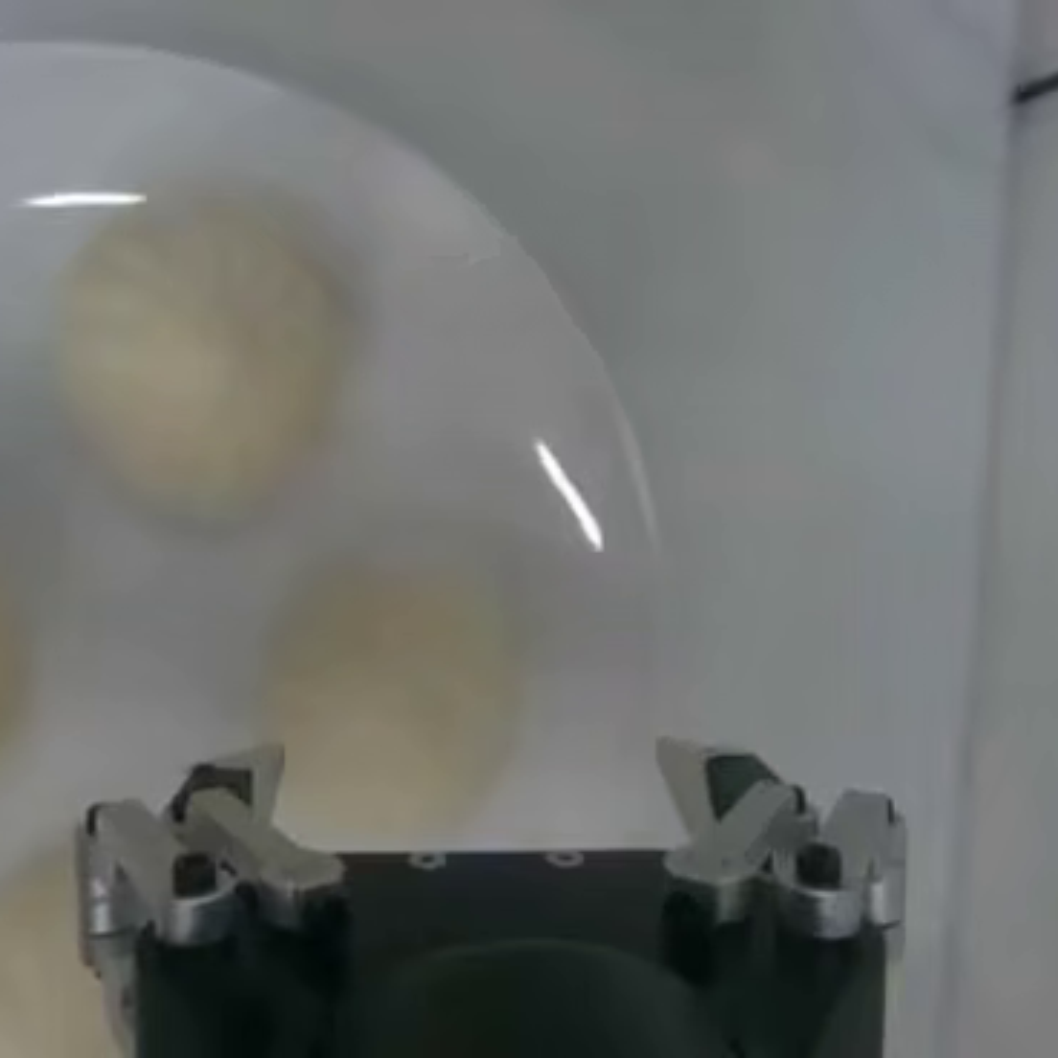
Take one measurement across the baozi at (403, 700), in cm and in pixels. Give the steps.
Real size ~ 8.2 cm
Edge pixels: (263, 700), (521, 700)
Size in pixels = 521 - 263 = 258 px
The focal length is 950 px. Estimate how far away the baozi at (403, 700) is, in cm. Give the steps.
Distance from the camera = focal length * real size / size in pixels = 950 * 8.2 / 258 = 30.2 cm
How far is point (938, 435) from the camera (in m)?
0.394
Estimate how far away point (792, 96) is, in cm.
36.5
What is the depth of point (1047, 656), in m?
0.380
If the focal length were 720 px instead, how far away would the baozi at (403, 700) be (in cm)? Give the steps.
Distance from the camera = focal length * real size / size in pixels = 720 * 8.2 / 258 = 22.9 cm
